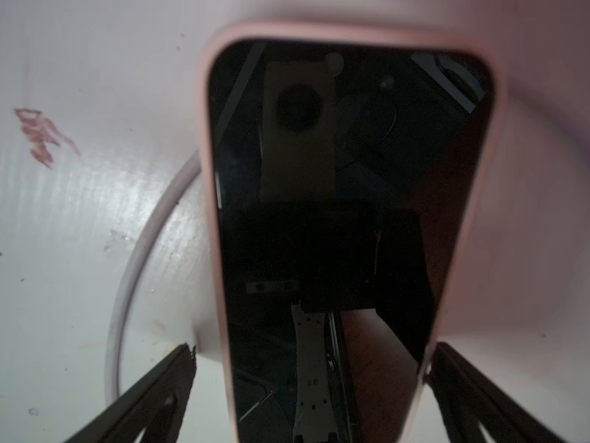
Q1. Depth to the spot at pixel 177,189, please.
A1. Close to 3.3 inches.

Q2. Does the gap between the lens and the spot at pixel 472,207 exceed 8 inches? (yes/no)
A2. No

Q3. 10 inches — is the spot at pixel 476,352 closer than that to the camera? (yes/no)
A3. Yes

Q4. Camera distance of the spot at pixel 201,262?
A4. 3.7 inches or so.

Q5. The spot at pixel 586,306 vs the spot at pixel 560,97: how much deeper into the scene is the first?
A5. I'd say 1.1 inches.

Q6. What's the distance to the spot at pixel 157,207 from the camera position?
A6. That's 3.4 inches.

